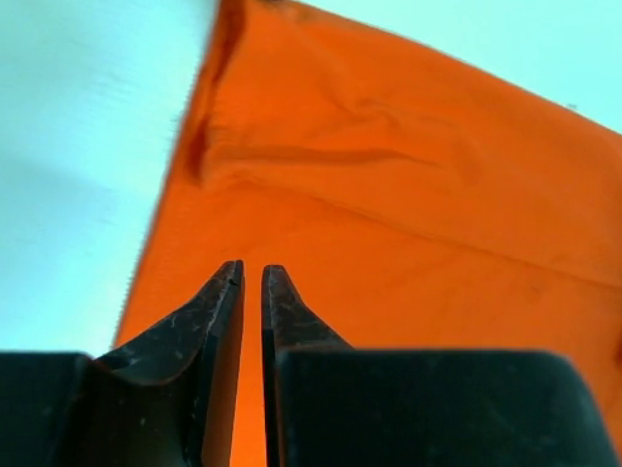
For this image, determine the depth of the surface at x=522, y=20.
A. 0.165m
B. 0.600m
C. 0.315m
C
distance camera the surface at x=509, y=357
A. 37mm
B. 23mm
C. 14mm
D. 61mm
A
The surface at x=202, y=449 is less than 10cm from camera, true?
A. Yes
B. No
A
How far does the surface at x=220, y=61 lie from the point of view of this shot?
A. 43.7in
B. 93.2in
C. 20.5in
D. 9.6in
D
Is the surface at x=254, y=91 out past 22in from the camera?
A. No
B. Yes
A
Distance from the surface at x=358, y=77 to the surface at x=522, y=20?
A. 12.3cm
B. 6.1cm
A
